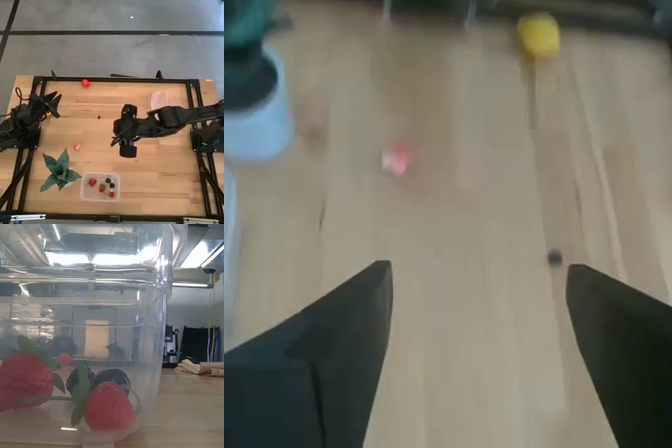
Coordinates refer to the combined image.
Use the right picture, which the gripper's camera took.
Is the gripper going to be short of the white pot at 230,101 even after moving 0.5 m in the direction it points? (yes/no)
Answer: No
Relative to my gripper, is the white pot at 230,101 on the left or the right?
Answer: Left, as far as I can tell.
